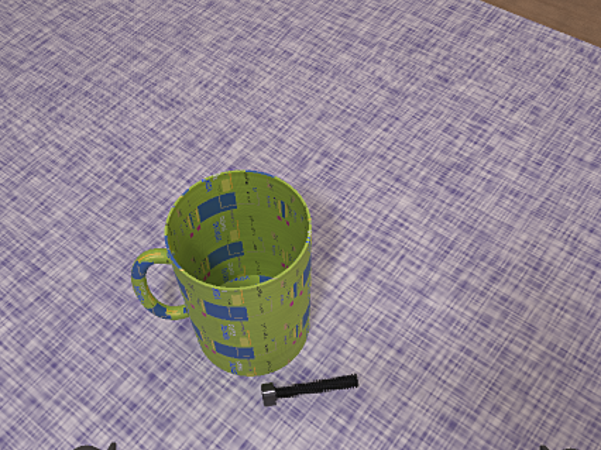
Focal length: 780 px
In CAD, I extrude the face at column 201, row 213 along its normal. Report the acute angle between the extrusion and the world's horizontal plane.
1 deg.
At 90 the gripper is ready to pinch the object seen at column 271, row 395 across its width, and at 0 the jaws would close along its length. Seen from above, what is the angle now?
8 deg.
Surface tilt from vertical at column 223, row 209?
1 deg.
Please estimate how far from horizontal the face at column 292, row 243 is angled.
88 deg.
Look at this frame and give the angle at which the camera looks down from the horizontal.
54 deg.
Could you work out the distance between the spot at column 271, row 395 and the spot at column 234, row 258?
11 centimetres.
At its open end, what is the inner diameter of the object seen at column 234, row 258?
9 centimetres.
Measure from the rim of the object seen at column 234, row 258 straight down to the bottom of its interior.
12 centimetres.
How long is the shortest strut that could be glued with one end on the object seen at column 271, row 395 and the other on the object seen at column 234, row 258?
1 centimetre.
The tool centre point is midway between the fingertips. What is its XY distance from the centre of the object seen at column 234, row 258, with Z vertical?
24 centimetres.
